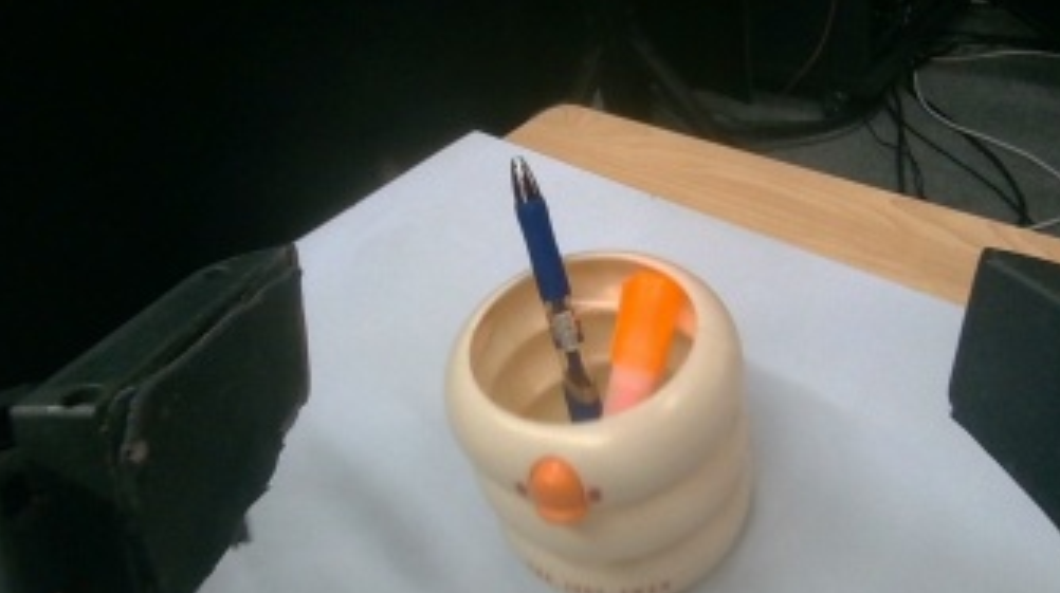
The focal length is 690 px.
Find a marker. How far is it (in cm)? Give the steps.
Pixel: (649, 293)
Endpoints: (614, 338), (669, 352)
Size in the image = √((669 − 614)² + (352 − 338)²) = 57 px
Actual size ≈ 2.0 cm
Depth = focal length × actual size ÷ size in the image = 690 × 2.0 ÷ 57 = 24.2 cm
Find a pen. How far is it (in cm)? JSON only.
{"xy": [531, 214], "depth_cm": 24.6}
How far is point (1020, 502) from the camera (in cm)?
25.2
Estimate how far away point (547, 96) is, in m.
1.566
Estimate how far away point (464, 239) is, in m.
0.465
